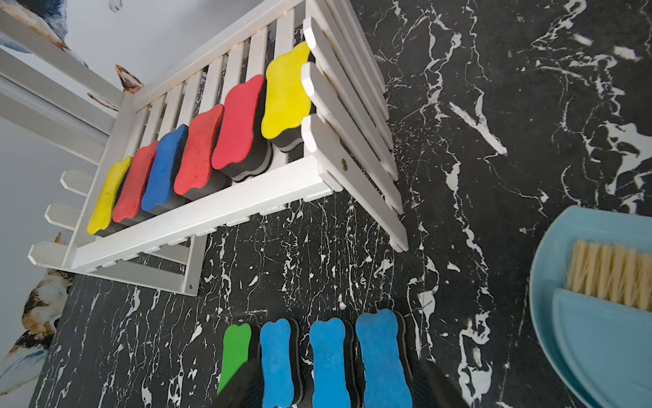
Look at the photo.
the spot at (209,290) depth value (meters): 0.39
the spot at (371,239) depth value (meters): 0.29
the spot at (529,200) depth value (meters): 0.23
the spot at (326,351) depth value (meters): 0.25
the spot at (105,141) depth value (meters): 0.35
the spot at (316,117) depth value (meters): 0.15
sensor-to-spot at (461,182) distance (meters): 0.27
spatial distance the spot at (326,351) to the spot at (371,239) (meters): 0.10
